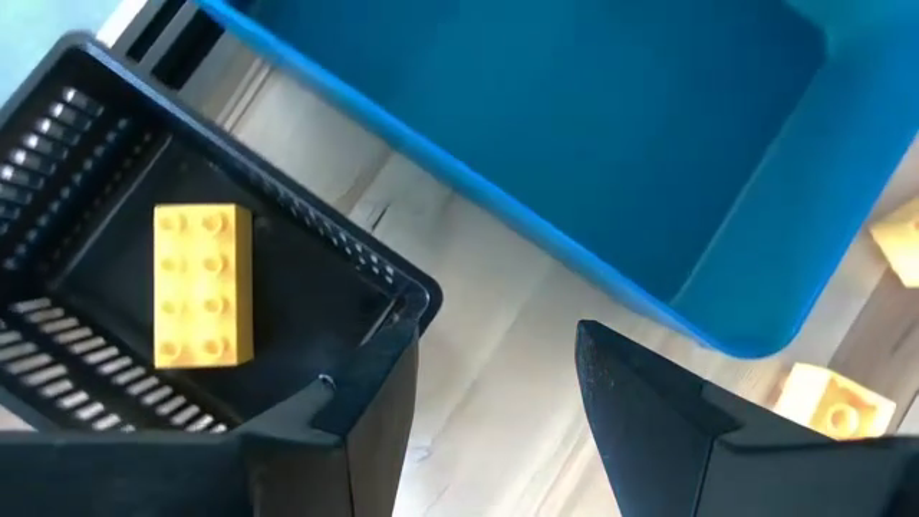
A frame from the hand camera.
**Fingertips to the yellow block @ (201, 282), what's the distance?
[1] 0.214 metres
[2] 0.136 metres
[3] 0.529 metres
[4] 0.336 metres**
[2] 0.136 metres

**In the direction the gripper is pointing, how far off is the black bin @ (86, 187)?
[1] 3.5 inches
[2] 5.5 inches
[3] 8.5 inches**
[1] 3.5 inches

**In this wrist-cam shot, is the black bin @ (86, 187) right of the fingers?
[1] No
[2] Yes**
[1] No

